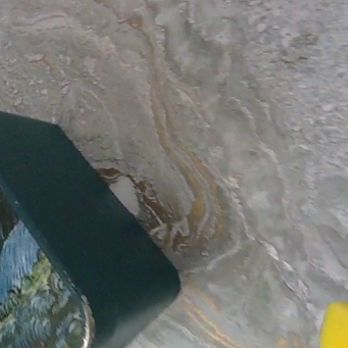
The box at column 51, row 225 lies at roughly 14.5 cm from the camera.
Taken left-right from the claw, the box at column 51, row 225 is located 2.7 cm to the left.
